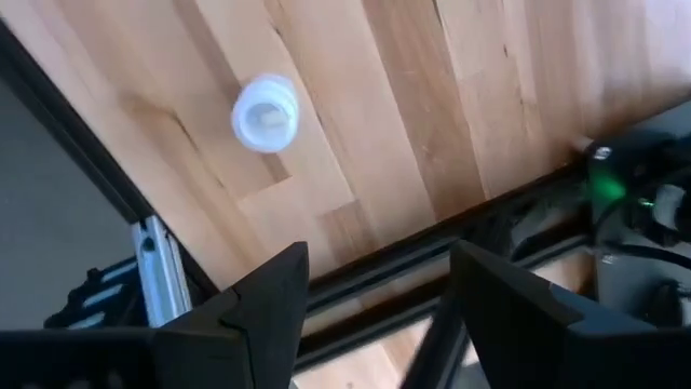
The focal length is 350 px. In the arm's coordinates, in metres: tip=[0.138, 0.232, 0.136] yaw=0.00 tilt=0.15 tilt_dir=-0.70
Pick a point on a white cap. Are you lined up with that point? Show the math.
White cap: at (265, 118)
Spot straight below the gripper: (344, 126)
Gap right in the image ≈ -0.045 m
Gap up in the image ≈ 0.022 m
Image right, in the arm's axes = (cos(yaw), sin(yaw)) = (cos(0.00), sin(0.00)) = (1.000, 0.000)
Image up, in the arm's axes = (-sin(yaw), cos(yaw)) = (0.000, 1.000)
Move = gap right × image right + gap up × image up = -0.045 × (1.000, 0.000) + 0.022 × (0.000, 1.000) = (-0.045, 0.022) m
Target = tip + move = (0.138, 0.232) + (-0.045, 0.022) = (0.093, 0.254) m
Distance to move = √((-0.045)² + 0.022²) = 0.050 m
Lined up (within 0.02 m)? 0.050 ≥ 0.02, so no
